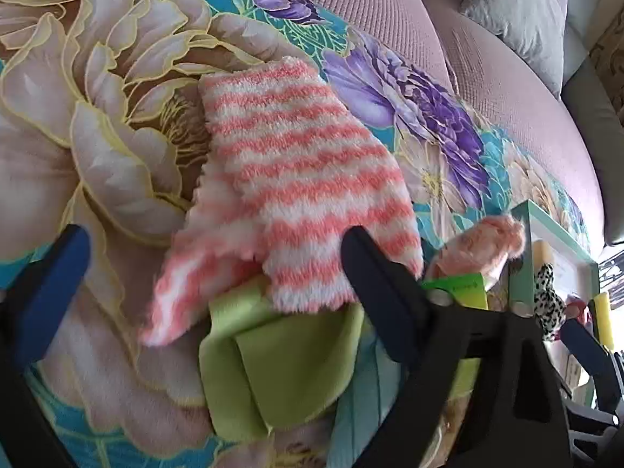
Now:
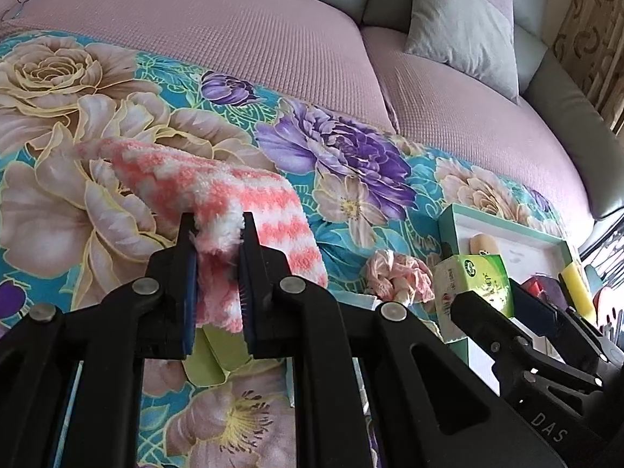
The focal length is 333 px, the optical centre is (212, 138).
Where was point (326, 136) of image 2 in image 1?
[402, 85]
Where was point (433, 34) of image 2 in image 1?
[492, 2]
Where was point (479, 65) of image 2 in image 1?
[531, 48]
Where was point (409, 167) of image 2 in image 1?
[481, 143]
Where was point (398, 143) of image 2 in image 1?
[469, 111]
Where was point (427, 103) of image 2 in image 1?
[486, 73]
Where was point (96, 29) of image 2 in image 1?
out of view
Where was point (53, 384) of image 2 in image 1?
on the gripper
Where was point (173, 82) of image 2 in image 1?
out of view
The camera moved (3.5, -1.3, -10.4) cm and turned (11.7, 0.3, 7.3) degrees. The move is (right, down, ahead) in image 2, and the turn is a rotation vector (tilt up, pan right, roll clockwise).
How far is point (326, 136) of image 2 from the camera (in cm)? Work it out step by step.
In image 1: (402, 85)
Lens distortion: too large to triangulate
Depth by eye ≈ 38.4 cm
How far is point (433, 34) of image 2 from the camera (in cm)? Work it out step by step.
In image 1: (492, 2)
Lens distortion: too large to triangulate
Depth by eye ≈ 65.8 cm
